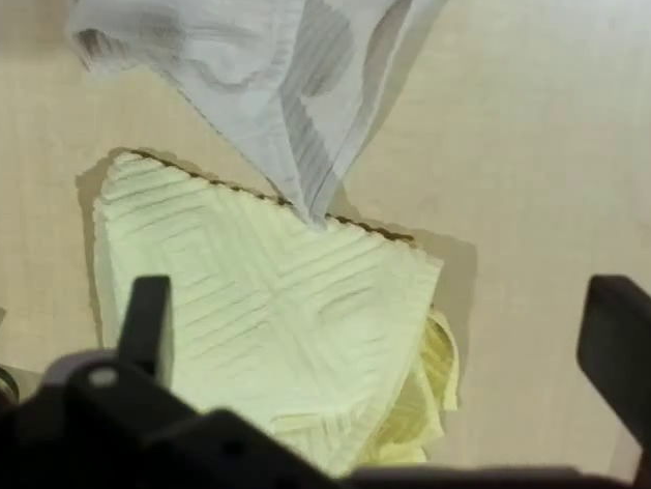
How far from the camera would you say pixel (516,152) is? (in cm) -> 46.5
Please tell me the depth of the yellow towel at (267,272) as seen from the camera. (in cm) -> 45.6
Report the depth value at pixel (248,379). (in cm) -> 45.8
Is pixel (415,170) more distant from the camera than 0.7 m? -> no
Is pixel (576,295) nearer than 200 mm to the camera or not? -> no
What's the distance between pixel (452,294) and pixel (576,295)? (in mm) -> 78
